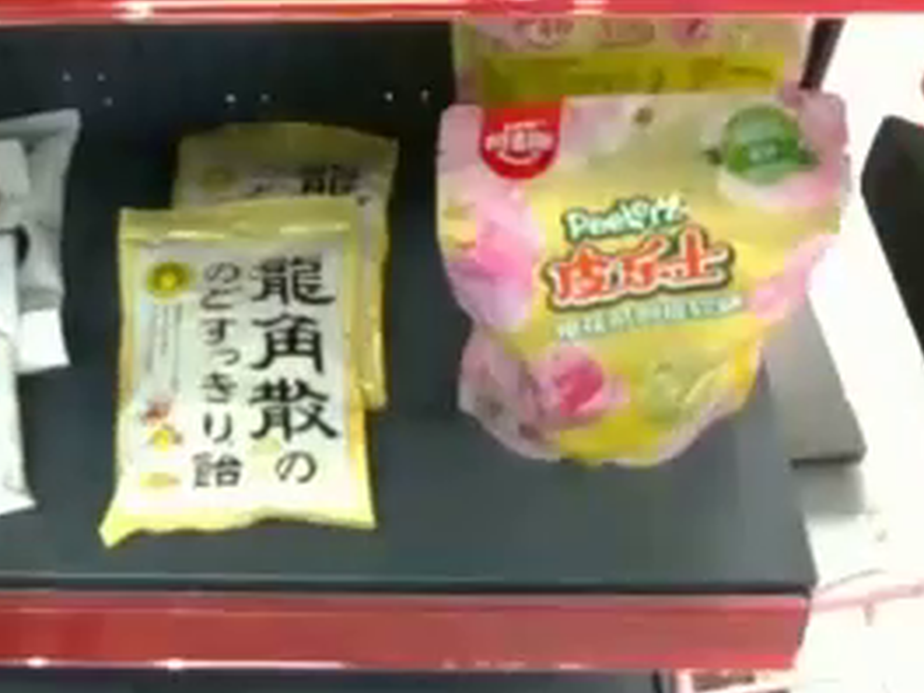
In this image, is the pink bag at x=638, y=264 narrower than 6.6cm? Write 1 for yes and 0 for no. 0
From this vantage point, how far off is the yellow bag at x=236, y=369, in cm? about 58.4cm
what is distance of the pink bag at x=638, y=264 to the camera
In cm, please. about 48.8cm
